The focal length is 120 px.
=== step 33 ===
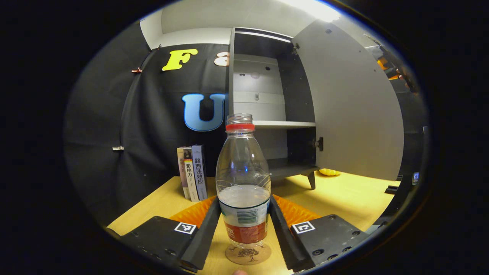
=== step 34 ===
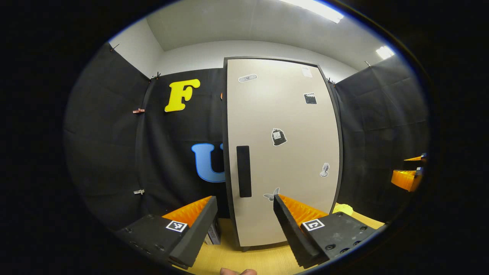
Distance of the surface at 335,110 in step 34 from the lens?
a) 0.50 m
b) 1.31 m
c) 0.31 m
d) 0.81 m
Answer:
c
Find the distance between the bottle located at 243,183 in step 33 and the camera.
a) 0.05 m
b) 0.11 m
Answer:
b
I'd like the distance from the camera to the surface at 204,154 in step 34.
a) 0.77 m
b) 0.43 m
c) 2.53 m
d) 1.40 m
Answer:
a
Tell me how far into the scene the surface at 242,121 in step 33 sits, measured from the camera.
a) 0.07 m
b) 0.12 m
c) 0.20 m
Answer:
b
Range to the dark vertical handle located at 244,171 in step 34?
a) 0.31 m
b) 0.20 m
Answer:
a
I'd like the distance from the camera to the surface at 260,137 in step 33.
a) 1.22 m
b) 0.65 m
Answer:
b
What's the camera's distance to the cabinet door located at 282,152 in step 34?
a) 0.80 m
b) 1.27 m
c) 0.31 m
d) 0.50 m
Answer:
c
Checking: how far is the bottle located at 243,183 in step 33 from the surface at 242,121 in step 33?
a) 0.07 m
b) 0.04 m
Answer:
a
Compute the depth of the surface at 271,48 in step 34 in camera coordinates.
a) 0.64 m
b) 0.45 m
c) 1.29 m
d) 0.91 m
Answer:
d
